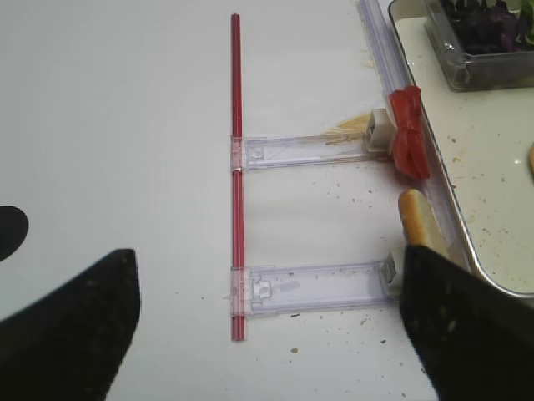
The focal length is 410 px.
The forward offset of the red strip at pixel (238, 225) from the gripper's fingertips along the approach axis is 223 millimeters.
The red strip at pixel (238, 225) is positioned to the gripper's left.
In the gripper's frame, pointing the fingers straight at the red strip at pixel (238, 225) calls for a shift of 26 millimeters to the left and 100 millimeters down.
